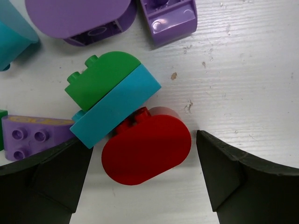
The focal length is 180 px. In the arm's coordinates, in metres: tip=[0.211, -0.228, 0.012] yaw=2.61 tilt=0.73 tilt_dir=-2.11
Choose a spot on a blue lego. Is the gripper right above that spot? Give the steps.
Blue lego: pixel (116, 112)
Spot straight below the gripper: (143, 134)
Gap right in the image ~ -0.015 m
Gap up in the image ~ 0.023 m
Image right, in the arm's axes = (cos(yaw), sin(yaw)) = (cos(2.61), sin(2.61)) = (-0.862, 0.507)
Image up, in the arm's axes = (-sin(yaw), cos(yaw)) = (-0.507, -0.862)
Move = gap right * image right + gap up * image up = -0.015 * (-0.862, 0.507) + 0.023 * (-0.507, -0.862) = (0.001, -0.027) m
New position = tip + move = (0.211, -0.228) + (0.001, -0.027) = (0.212, -0.255) m
Length of the move = sqrt(0.001**2 + (-0.027)**2) = 0.027 m
Lined up (within 0.02 m)? 0.027 >= 0.02, so no
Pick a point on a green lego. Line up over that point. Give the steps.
Green lego: pixel (100, 77)
Spot straight below the gripper: (143, 134)
Gap right in the image ~ -0.024 m
Gap up in the image ~ 0.045 m
Image right, in the arm's axes = (cos(yaw), sin(yaw)) = (cos(2.61), sin(2.61)) = (-0.862, 0.507)
Image up, in the arm's axes = (-sin(yaw), cos(yaw)) = (-0.507, -0.862)
Move = gap right * image right + gap up * image up = -0.024 * (-0.862, 0.507) + 0.045 * (-0.507, -0.862) = (-0.002, -0.051) m
New position = tip + move = (0.211, -0.228) + (-0.002, -0.051) = (0.209, -0.279) m
Length of the move = sqrt((-0.002)**2 + (-0.051)**2) = 0.051 m
Lined up already (within 0.02 m)? 0.051 >= 0.02, so no
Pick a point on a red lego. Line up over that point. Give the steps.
Red lego: pixel (146, 151)
Spot straight below the gripper: (143, 134)
Gap right in the image ~ 0.003 m
Gap up in the image ~ -0.004 m
Image right, in the arm's axes = (cos(yaw), sin(yaw)) = (cos(2.61), sin(2.61)) = (-0.862, 0.507)
Image up, in the arm's axes = (-sin(yaw), cos(yaw)) = (-0.507, -0.862)
Move = gap right * image right + gap up * image up = 0.003 * (-0.862, 0.507) + (-0.004) * (-0.507, -0.862) = (-0.001, 0.005) m
New position = tip + move = (0.211, -0.228) + (-0.001, 0.005) = (0.210, -0.223) m
Length of the move = sqrt((-0.001)**2 + 0.005**2) = 0.005 m
Lined up already (within 0.02 m)? 0.005 < 0.02, so yes
